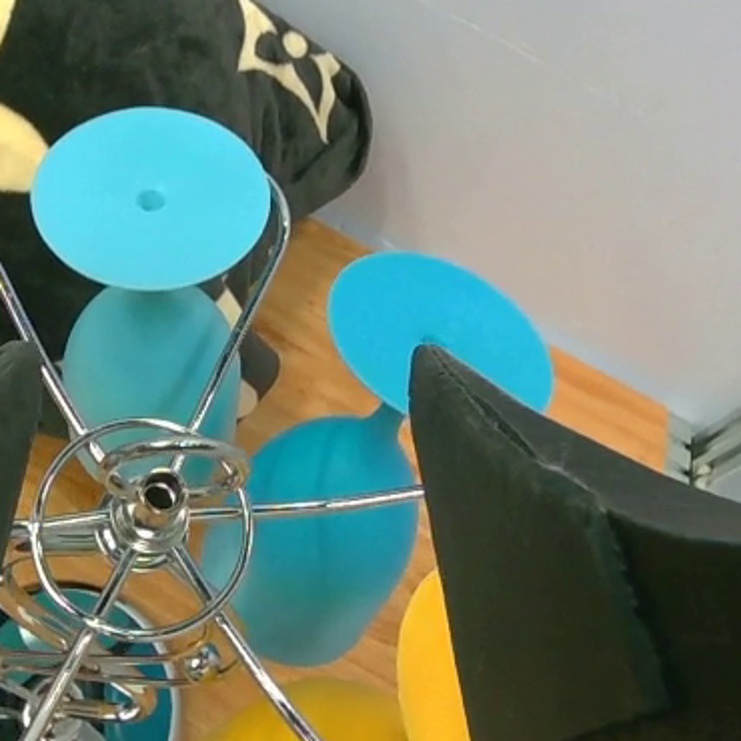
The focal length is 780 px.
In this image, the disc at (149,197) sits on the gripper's left.
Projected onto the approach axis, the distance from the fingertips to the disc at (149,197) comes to 3.8 inches.
